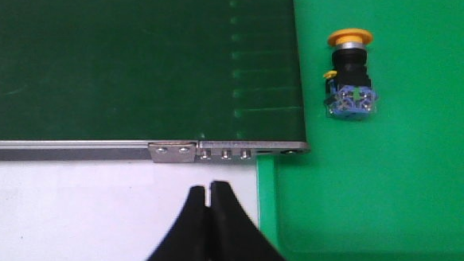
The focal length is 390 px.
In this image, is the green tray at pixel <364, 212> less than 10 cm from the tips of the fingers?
no
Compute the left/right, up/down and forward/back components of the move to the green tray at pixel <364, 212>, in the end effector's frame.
12.5 cm to the right / 12.3 cm down / 17.6 cm forward
